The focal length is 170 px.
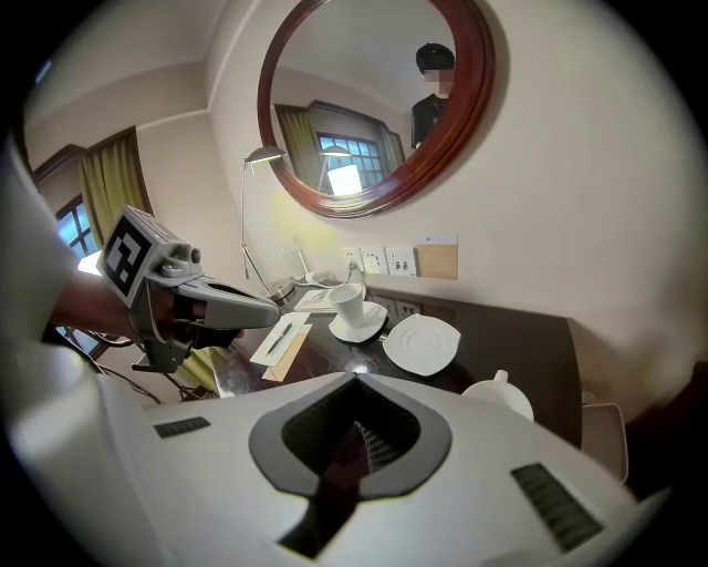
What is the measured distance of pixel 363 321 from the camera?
0.421m

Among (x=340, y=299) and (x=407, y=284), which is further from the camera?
(x=407, y=284)

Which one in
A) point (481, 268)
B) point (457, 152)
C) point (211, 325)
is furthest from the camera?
point (481, 268)

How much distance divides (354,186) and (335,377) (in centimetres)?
46.0

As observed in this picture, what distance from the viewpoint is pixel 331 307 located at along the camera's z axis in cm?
51.3

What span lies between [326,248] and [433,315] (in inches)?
18.38

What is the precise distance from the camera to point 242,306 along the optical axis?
0.458ft

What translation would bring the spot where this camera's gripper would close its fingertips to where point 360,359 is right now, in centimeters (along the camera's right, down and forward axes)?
(1.4, 10.1, 23.4)

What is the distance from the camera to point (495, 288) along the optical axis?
0.331 meters

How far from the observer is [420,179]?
0.300 meters

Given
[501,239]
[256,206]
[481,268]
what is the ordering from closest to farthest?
[501,239] < [481,268] < [256,206]

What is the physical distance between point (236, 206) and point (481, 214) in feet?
4.959

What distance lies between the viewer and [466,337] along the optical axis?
304 mm

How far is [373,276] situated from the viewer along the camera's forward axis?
0.573m

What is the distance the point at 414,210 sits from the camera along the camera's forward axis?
0.371 meters

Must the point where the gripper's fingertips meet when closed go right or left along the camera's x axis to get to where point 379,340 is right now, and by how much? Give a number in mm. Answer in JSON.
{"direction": "right", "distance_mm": 60}

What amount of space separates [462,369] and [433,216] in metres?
0.325

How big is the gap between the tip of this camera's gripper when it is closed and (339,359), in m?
0.274

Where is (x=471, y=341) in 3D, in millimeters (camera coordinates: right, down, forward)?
(233, 110, 291)

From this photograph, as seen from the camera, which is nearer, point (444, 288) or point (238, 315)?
point (238, 315)

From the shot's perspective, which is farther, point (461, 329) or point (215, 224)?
point (215, 224)

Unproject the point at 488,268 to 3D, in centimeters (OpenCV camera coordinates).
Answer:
(30.1, -4.3, 32.3)

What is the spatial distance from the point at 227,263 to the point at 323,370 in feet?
4.140

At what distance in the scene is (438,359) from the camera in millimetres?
275

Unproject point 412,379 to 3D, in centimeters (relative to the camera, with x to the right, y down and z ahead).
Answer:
(9.9, 16.5, 26.9)

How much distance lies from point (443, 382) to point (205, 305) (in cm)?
34.2

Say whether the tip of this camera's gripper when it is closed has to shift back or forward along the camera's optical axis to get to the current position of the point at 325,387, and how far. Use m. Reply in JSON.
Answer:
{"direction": "back", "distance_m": 0.018}
